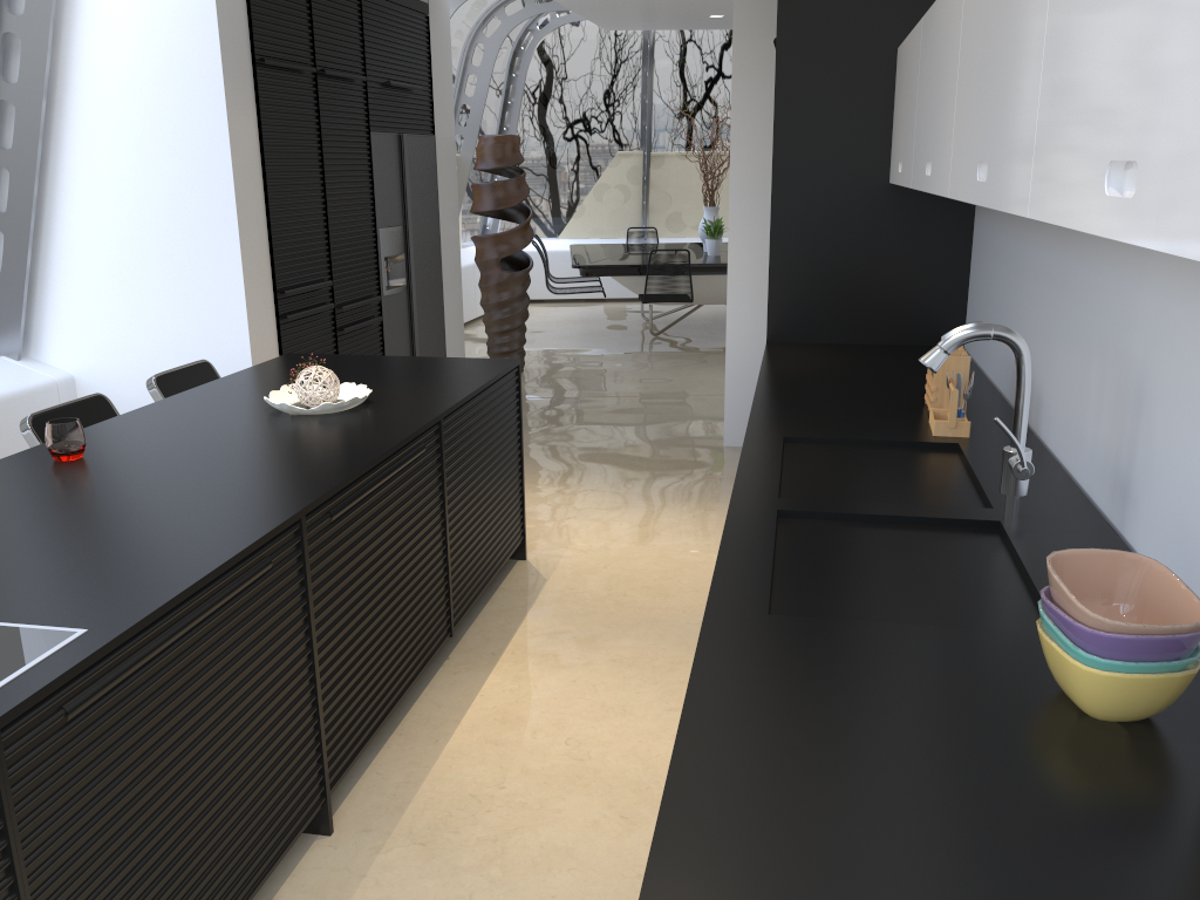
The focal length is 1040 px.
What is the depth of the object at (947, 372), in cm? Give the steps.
Endpoints: (926, 390), (970, 356)
Actual size ≈ 17.1 cm
Size in the image = √((970 − 926)² + (390 − 356)²) = 56 px
Distance from the camera = focal length × actual size / size in the image = 1040 × 17.1 / 56 = 317.6 cm
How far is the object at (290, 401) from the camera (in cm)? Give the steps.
Endpoints: (263, 399), (369, 395)
Actual size ≈ 34.4 cm
Size in the image = √((369 − 263)² + (399 − 395)²) = 106 px
Distance from the camera = focal length × actual size / size in the image = 1040 × 34.4 / 106 = 337.5 cm
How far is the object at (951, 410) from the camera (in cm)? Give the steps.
Endpoints: (955, 374), (967, 437)
Actual size ≈ 18.6 cm
Size in the image = √((967 − 955)² + (437 − 374)²) = 64 px
Distance from the camera = focal length × actual size / size in the image = 1040 × 18.6 / 64 = 302.2 cm
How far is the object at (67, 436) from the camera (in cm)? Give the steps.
Endpoints: (65, 418), (65, 461)
Actual size ≈ 11.7 cm
Size in the image = 461 − 418 = 43 px
Distance from the camera = focal length × actual size / size in the image = 1040 × 11.7 / 43 = 283.0 cm
